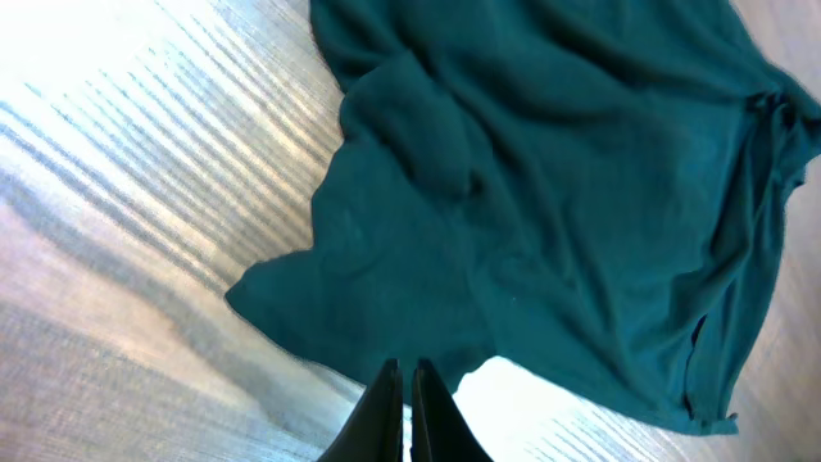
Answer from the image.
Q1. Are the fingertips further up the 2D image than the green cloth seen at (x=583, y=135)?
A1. No.

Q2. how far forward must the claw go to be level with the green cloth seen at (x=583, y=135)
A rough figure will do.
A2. 24 centimetres.

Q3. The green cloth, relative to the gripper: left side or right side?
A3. Right.

